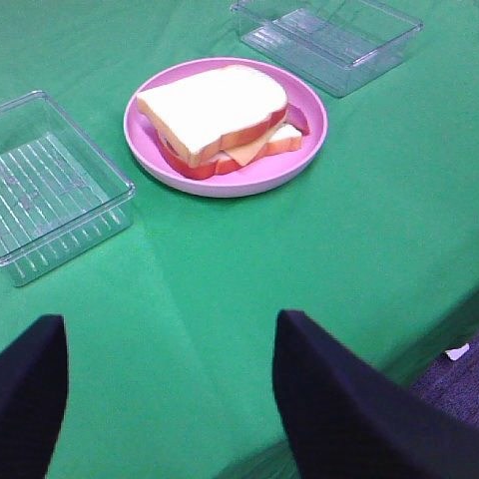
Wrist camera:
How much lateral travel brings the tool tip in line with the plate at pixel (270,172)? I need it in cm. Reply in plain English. 11.0 cm to the right.
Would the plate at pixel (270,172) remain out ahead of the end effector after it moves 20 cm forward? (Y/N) Y
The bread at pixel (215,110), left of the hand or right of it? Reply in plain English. Easy: right.
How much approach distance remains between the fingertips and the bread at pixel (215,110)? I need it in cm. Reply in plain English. 39.4 cm from the fingertips.
